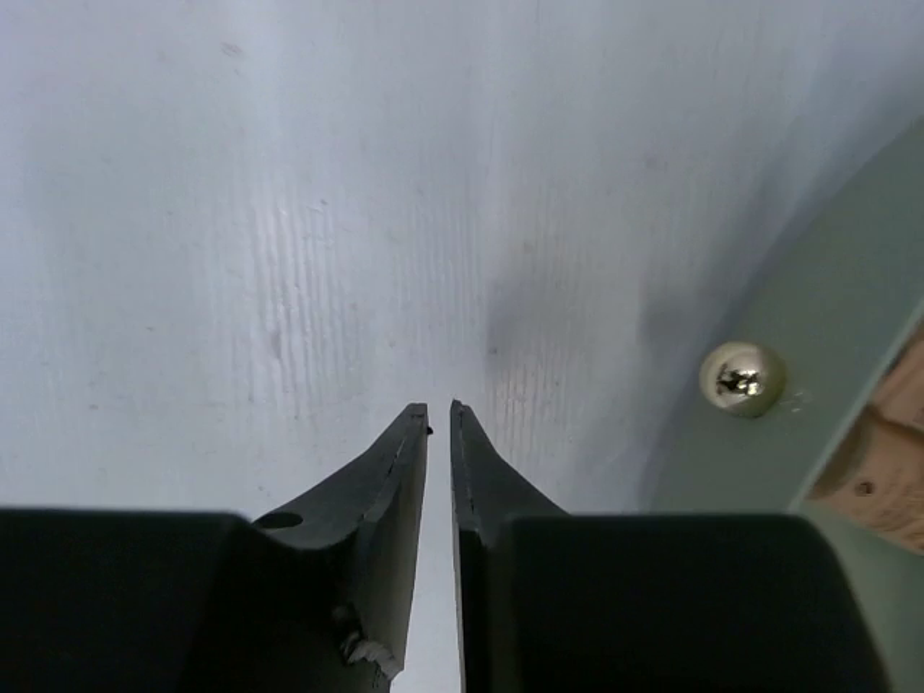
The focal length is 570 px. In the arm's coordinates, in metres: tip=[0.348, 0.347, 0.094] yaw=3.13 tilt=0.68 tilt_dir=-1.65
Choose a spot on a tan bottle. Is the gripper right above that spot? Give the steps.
Tan bottle: pixel (871, 482)
Spot straight below the gripper: (437, 359)
Offset right in the picture ≈ 0.136 m
Offset up in the picture ≈ -0.029 m
Picture right, in the arm's axes = (cos(yaw), sin(yaw)) = (cos(3.13), sin(3.13)) = (-1.000, 0.012)
Picture up, in the arm's axes = (-sin(yaw), cos(yaw)) = (-0.012, -1.000)
Move = offset right × picture right + offset up × picture up = 0.136 × (-1.000, 0.012) + (-0.029) × (-0.012, -1.000) = (-0.136, 0.031) m
New position = tip + move = (0.348, 0.347) + (-0.136, 0.031) = (0.212, 0.378) m
Distance to move = √((-0.136)² + 0.031²) = 0.139 m
Lined up (within 0.02 m)? 0.139 ≥ 0.02, so no
